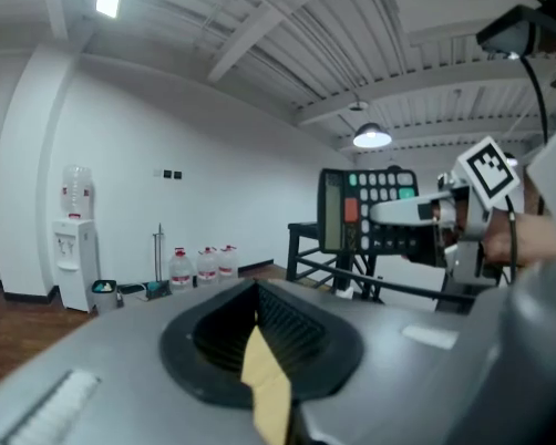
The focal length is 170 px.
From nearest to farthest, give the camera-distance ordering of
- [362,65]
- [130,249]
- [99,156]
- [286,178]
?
1. [99,156]
2. [130,249]
3. [362,65]
4. [286,178]

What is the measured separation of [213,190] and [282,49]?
6.424ft

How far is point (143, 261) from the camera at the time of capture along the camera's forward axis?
1.434 metres

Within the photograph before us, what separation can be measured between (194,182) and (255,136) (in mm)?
1177

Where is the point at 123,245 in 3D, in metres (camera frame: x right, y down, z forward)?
(-1.528, 0.283, 1.267)

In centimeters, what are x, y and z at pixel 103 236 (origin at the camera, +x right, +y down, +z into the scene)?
(-165.3, 19.7, 110.6)

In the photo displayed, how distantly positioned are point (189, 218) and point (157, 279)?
2.615 feet

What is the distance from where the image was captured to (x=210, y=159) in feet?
6.074

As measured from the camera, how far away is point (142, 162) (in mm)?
1287

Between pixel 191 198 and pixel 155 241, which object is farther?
pixel 191 198

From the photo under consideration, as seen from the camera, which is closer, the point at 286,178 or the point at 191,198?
the point at 191,198

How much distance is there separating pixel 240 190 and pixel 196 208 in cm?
68.0

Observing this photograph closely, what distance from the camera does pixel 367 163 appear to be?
5.392 meters

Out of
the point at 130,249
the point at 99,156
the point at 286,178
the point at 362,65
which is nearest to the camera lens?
the point at 99,156

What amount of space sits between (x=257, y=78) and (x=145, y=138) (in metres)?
1.782

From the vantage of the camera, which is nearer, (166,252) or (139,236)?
(139,236)

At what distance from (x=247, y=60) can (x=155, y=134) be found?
149.4cm

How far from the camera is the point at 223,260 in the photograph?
1998 mm

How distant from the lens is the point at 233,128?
1995mm

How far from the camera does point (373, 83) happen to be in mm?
1806

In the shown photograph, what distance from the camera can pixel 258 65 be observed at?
162.9 cm

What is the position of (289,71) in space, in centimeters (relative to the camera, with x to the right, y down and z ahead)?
(23.9, -205.1, 177.1)

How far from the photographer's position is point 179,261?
62.51 inches
